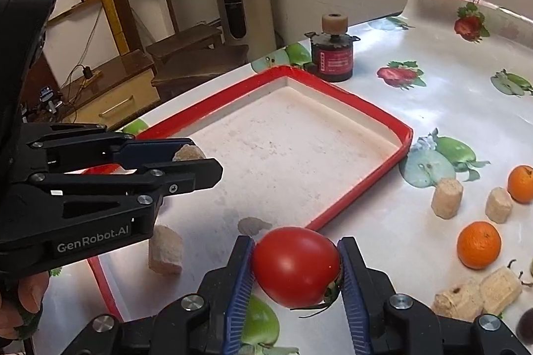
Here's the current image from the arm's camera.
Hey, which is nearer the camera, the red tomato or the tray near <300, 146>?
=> The red tomato is closer.
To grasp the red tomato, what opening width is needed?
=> Close to 3cm.
